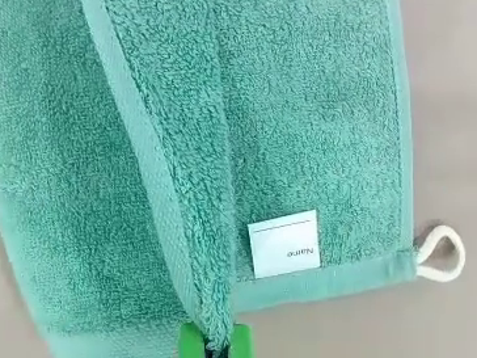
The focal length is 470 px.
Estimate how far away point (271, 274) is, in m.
0.220
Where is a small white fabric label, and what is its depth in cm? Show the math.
Position in the image: (283, 241)
Opposite edges: (252, 251), (318, 238)
Size in pixels = sqrt((318 - 252)**2 + (251 - 238)**2) = 67 px
True size ~ 3.1 cm
Distance from the camera = focal length * true size / size in pixels = 470 * 3.1 / 67 = 21.7 cm
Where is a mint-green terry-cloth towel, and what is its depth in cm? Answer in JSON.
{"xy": [186, 78], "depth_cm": 14.9}
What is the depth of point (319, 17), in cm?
18.3
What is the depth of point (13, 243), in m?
0.205
